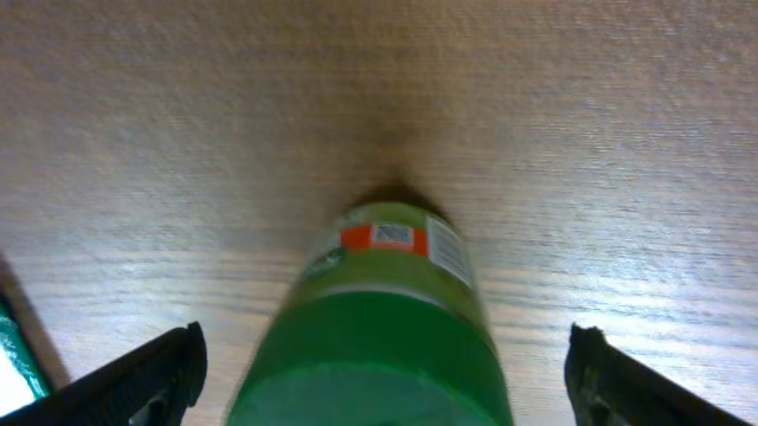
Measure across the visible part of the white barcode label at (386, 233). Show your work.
Actual size ~ 1.2 cm
Opposite edges: (372, 232), (412, 236)
Size in pixels = sqrt((412 - 372)**2 + (236 - 232)**2) = 40 px
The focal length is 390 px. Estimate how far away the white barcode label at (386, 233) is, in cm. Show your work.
Distance = focal length * actual size / size in pixels = 390 * 1.2 / 40 = 11.7 cm
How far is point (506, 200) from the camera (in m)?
0.141
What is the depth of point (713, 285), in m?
0.145
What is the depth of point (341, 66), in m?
0.129
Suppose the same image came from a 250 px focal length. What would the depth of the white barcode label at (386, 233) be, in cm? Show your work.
Distance = focal length * actual size / size in pixels = 250 * 1.2 / 40 = 7.5 cm
